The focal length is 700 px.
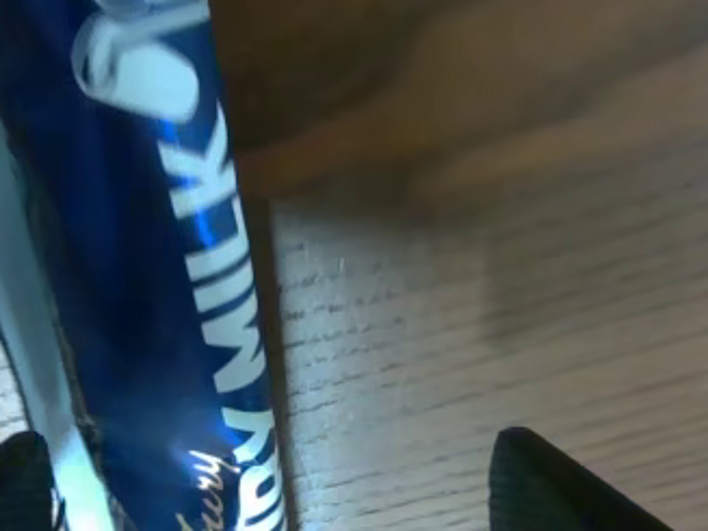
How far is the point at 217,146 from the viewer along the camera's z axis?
71 mm

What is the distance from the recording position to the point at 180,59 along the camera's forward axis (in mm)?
65

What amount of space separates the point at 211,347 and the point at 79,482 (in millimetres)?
39

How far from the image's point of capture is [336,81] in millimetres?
93

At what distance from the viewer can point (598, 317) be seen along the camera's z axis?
11.7 centimetres

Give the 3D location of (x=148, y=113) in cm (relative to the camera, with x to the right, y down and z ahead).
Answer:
(-2.0, -1.5, 6.5)

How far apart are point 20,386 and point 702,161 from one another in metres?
0.10

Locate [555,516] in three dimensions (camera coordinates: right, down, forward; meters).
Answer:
(0.020, 0.025, 0.076)

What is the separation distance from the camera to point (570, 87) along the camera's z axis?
0.10 meters

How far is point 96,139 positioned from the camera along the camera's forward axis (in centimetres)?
6.6

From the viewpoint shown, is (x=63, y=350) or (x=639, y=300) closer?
(x=63, y=350)

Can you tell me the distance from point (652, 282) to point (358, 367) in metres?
0.05

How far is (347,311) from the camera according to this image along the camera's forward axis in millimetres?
109

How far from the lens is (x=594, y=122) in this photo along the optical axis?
4.00 inches

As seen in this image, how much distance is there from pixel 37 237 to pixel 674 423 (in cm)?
10.9

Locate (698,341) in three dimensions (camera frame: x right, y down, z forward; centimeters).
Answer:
(5.5, 1.2, 12.2)

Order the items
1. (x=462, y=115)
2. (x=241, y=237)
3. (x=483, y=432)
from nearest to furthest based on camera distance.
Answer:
(x=241, y=237), (x=462, y=115), (x=483, y=432)

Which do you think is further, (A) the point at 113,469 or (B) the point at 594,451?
(B) the point at 594,451

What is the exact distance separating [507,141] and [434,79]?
1.4 cm

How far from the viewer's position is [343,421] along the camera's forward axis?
119 mm

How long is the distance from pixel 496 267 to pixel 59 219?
65mm

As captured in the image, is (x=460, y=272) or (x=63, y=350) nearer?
(x=63, y=350)

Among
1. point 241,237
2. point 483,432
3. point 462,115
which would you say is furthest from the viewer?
point 483,432
